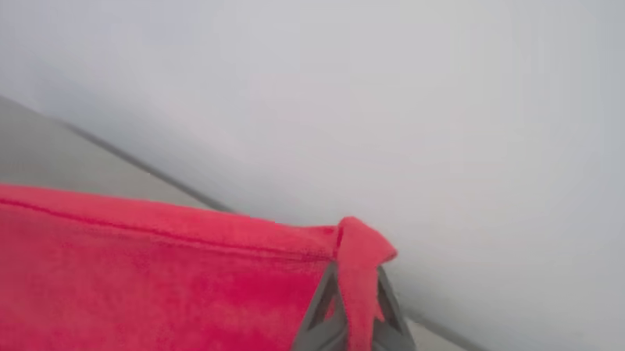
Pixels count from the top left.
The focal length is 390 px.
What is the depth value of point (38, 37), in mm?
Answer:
The camera's distance to point (38, 37) comes out to 504 millimeters.
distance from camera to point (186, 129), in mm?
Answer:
The range from the camera to point (186, 129) is 495 millimeters.
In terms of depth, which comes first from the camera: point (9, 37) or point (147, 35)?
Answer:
Between point (9, 37) and point (147, 35), the one closer to the camera is point (147, 35).
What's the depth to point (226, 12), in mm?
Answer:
The range from the camera to point (226, 12) is 360 millimeters.
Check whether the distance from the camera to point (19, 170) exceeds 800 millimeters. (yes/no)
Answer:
No
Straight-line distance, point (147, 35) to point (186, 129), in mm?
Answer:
The distance separating point (147, 35) and point (186, 129) is roughly 114 millimeters.
